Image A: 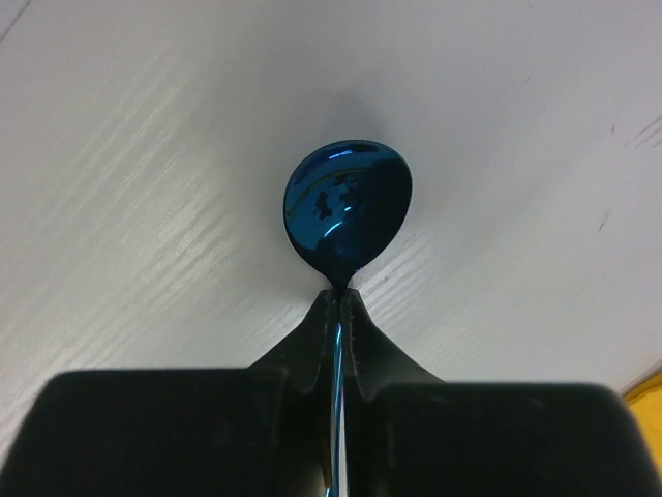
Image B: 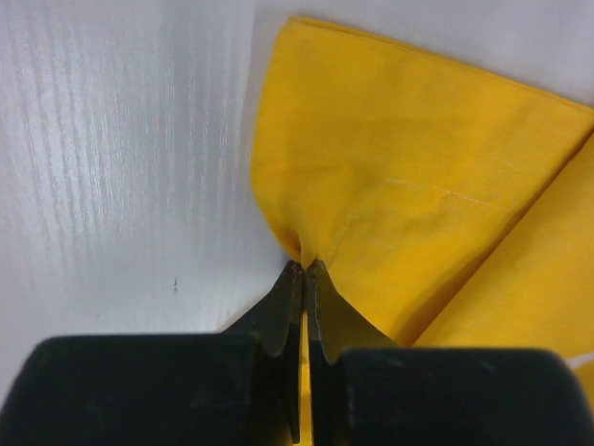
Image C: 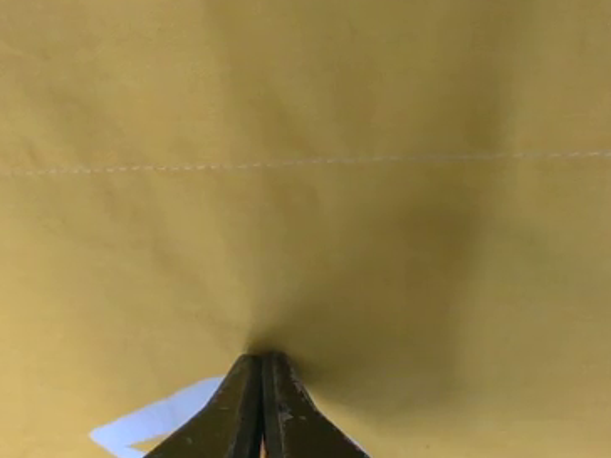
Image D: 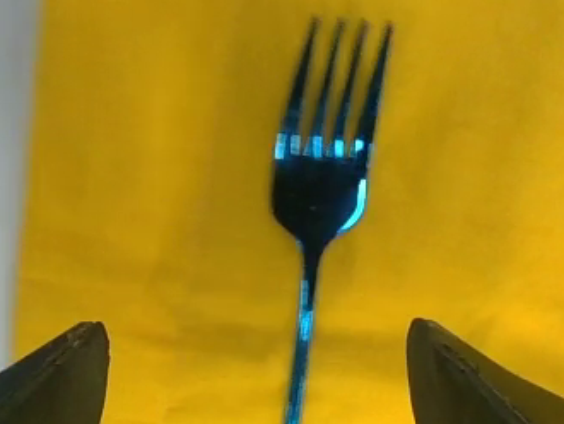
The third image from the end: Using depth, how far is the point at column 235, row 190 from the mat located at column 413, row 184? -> 63 mm
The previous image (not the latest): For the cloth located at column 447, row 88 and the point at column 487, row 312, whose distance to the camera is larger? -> the point at column 487, row 312
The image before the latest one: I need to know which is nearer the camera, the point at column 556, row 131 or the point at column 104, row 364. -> the point at column 556, row 131
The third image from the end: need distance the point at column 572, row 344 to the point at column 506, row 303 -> 53 mm
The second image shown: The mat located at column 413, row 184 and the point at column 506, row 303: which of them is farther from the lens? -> the point at column 506, row 303
